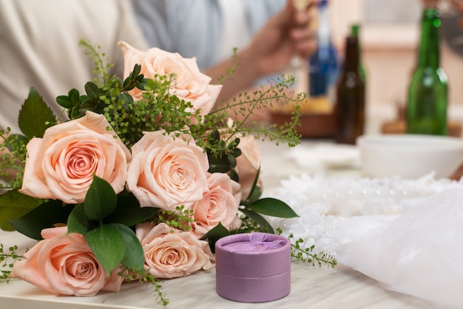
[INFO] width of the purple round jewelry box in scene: 5.5 cm
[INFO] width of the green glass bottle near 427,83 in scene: 6.0 cm
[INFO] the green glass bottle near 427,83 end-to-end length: 20.2 cm
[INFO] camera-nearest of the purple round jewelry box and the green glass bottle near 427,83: the purple round jewelry box
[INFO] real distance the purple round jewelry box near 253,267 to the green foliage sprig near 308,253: 10.7 cm
